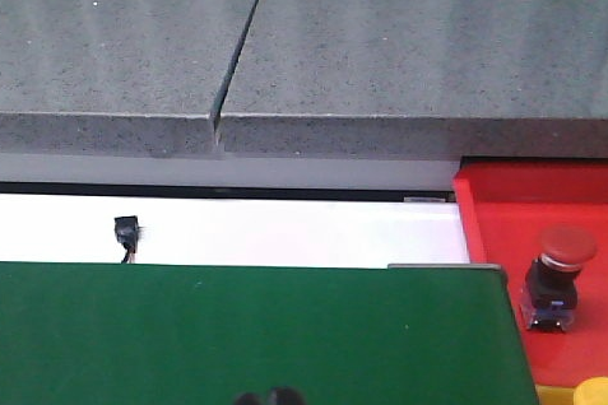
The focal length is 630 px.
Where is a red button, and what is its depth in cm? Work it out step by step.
Position in the image: (567, 245)
Edge pixels: (542, 245), (595, 245)
Size in pixels = 595 − 542 = 53 px
Real size ≈ 3.4 cm
Distance = focal length × real size / size in pixels = 630 × 3.4 / 53 = 40.4 cm
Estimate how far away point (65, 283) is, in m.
0.436
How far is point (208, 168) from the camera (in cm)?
60.5
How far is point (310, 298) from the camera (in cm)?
41.3
